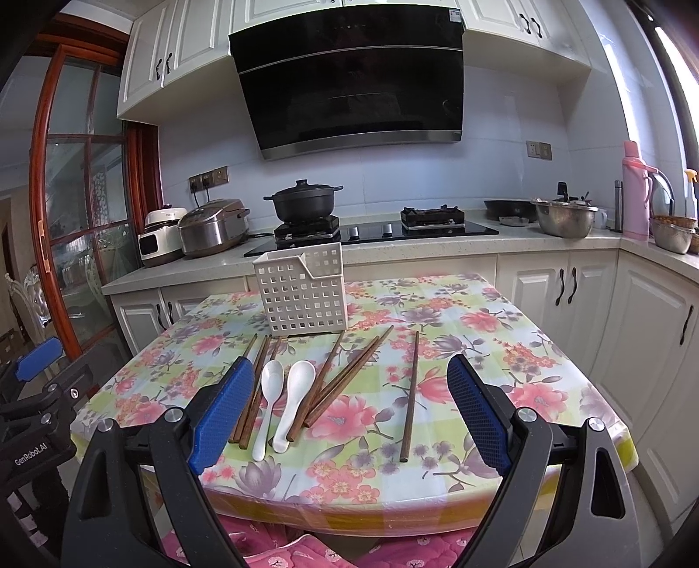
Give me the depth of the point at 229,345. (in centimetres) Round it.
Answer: 47 cm
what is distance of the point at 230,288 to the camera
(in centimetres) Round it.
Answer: 78 cm
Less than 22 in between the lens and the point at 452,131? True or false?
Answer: false
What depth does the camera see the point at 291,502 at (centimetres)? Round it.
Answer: 18 cm
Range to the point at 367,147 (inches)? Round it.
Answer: 45 in
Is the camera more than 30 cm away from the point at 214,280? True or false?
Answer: true
